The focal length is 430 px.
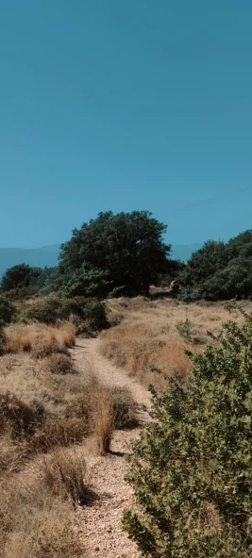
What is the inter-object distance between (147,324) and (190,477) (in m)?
14.1

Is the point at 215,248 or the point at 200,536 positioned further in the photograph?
the point at 215,248

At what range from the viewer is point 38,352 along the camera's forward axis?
450 inches

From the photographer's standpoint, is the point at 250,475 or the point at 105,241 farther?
the point at 105,241

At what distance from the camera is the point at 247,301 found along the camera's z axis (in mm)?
30544

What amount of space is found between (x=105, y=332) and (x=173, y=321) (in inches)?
113

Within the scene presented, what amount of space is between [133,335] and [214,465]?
12.1 meters

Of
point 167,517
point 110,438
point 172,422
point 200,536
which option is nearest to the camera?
point 200,536

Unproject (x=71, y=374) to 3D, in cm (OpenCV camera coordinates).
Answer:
(-127, 223, 982)

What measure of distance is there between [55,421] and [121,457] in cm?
123

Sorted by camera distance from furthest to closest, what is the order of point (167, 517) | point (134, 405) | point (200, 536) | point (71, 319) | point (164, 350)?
point (71, 319)
point (164, 350)
point (134, 405)
point (167, 517)
point (200, 536)

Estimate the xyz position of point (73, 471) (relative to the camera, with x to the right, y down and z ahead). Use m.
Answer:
(-0.59, 2.15, 4.64)

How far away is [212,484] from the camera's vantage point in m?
2.83

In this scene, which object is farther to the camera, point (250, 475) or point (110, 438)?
point (110, 438)

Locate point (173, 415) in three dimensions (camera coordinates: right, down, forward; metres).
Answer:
(0.45, 1.30, 3.99)

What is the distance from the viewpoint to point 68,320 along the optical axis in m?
19.6

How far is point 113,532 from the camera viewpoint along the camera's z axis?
393 cm

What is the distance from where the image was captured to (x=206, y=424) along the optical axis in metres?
3.17

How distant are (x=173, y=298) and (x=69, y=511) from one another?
104 ft

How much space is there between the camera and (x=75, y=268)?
34.8 meters

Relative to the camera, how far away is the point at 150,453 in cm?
365

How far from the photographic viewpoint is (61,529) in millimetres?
3343

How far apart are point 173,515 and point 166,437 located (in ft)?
2.62
